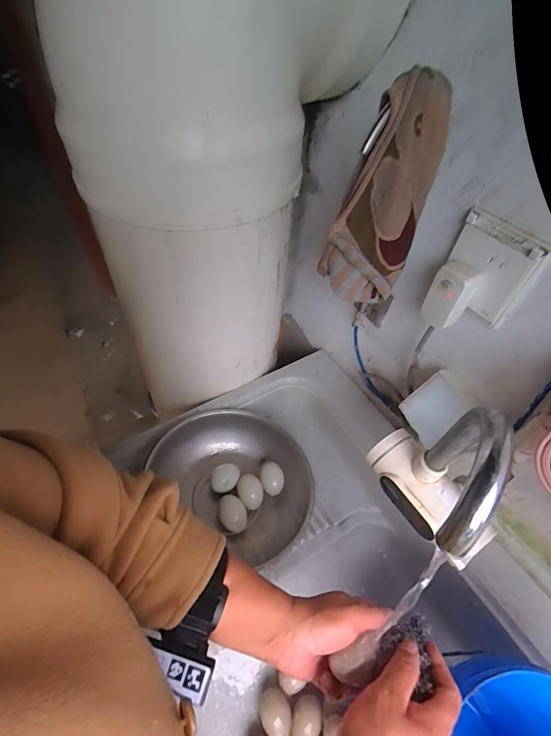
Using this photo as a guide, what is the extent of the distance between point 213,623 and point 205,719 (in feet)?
1.29

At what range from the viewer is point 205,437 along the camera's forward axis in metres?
0.64

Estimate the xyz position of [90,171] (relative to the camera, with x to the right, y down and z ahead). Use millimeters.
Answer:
(-211, -224, 397)

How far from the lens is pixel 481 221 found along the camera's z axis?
38.7cm

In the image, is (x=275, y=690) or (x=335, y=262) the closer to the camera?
(x=335, y=262)

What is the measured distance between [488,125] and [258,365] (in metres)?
0.48

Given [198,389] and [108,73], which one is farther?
[198,389]

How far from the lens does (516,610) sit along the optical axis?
48.6 centimetres

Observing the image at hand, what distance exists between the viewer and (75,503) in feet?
0.84

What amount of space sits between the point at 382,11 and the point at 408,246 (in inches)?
10.13

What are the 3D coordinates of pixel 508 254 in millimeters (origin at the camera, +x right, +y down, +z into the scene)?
(251, -122, 374)

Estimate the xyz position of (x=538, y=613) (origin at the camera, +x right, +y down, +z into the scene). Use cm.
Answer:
(36.7, 34.1, 48.5)

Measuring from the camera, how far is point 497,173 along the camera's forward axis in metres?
0.37

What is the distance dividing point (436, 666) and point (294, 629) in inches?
5.60

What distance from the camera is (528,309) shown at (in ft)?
1.27

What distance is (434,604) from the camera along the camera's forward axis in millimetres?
529

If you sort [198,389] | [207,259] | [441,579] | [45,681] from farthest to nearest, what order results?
1. [198,389]
2. [441,579]
3. [207,259]
4. [45,681]

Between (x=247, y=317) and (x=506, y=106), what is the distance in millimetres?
408

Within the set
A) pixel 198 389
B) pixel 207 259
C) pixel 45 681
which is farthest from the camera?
pixel 198 389

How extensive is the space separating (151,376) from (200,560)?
48.8 centimetres

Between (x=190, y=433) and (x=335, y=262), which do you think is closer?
(x=335, y=262)

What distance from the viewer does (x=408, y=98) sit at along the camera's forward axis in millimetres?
302

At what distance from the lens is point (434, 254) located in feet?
1.50
